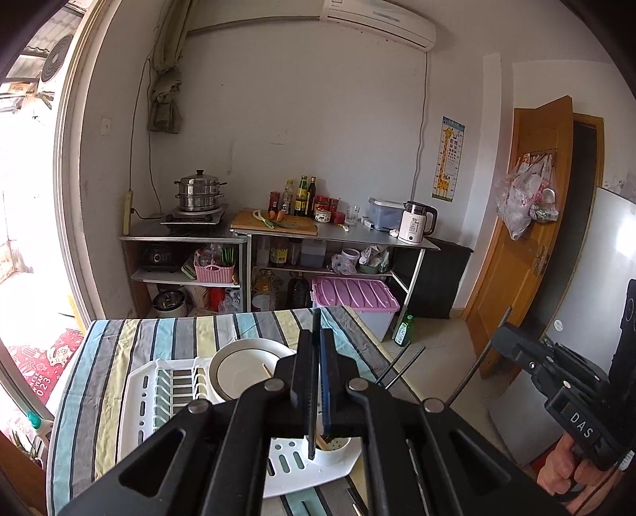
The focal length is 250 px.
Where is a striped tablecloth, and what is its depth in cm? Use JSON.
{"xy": [159, 334], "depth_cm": 47.0}
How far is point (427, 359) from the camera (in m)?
1.460
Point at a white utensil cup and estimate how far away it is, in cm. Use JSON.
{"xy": [334, 457], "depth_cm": 26.5}
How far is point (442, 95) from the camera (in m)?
1.293
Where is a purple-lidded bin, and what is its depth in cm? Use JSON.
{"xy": [354, 296], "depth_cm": 149.5}
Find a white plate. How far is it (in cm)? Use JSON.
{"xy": [243, 369], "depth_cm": 37.5}
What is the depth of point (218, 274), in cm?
119.3
